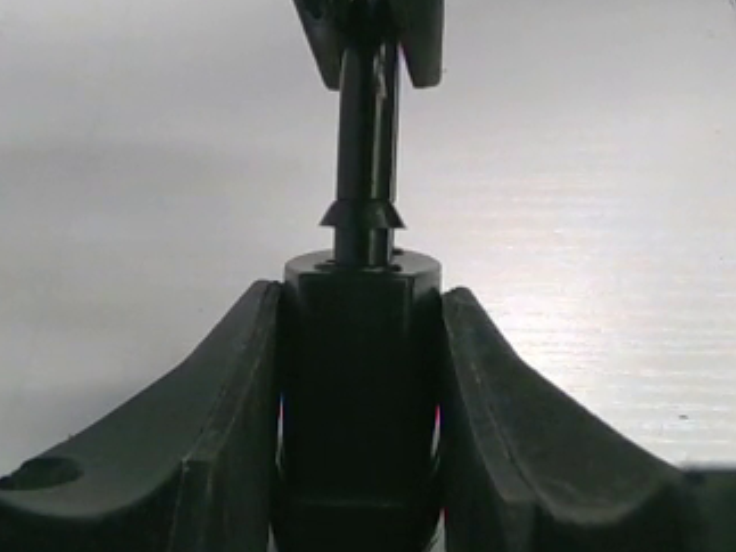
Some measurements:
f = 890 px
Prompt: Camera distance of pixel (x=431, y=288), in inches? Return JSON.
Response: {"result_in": 5.0}

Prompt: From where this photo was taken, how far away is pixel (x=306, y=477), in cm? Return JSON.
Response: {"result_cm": 12.1}

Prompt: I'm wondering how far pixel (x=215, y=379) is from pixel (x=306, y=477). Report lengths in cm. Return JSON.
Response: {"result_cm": 2.6}

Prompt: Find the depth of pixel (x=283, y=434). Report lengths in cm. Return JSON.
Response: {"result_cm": 12.1}

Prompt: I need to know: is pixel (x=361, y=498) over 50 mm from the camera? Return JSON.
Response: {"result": true}

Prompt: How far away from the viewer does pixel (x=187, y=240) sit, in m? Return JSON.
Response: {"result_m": 0.221}

